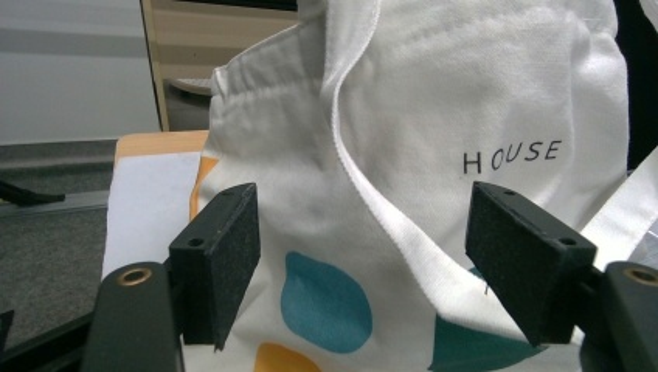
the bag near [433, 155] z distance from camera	15.1 centimetres
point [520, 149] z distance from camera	14.8 centimetres
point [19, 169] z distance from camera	126.8 centimetres
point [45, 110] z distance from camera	123.4 centimetres
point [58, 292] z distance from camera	92.2 centimetres
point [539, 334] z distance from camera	7.3 centimetres
